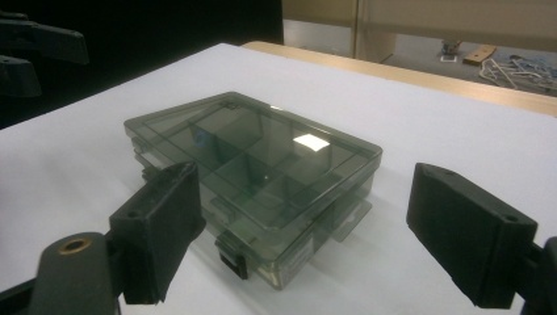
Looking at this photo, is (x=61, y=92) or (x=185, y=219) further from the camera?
(x=61, y=92)

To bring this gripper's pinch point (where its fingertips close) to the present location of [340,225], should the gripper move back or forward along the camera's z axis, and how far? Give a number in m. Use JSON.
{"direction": "forward", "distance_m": 0.081}

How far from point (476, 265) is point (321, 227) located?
0.12 metres

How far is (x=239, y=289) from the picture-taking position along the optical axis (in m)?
0.20

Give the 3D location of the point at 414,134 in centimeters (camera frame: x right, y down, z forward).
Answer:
(15.3, -2.6, 32.1)

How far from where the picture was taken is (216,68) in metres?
0.52

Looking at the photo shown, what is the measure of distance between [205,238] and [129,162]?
6.30 inches

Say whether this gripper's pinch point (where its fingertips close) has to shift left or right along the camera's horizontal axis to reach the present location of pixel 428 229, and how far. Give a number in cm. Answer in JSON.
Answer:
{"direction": "right", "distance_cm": 3.8}

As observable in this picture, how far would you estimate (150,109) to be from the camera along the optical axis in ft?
1.39

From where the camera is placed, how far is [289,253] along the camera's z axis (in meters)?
0.18

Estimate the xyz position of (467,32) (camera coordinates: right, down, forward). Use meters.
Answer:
(0.930, -0.617, 1.395)

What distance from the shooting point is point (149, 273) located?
0.07 m

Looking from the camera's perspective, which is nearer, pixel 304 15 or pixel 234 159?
pixel 234 159

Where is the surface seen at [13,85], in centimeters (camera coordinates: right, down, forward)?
(-17.3, -4.7, 18.6)

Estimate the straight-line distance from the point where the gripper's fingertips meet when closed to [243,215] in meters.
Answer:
0.09

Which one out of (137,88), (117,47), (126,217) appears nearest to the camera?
(126,217)

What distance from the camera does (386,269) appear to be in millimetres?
204

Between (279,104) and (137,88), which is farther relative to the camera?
(137,88)

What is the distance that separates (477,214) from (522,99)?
1.451ft

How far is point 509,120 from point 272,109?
0.887 ft

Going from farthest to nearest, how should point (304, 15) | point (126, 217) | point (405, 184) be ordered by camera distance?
1. point (304, 15)
2. point (405, 184)
3. point (126, 217)

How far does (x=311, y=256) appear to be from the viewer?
0.21 meters

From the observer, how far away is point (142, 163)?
0.27 meters

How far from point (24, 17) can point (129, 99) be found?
21.9 centimetres

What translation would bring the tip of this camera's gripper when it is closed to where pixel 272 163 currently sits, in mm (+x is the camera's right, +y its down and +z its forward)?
(-14, -1, 166)

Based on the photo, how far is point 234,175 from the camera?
0.26 m

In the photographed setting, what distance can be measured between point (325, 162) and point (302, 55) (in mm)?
405
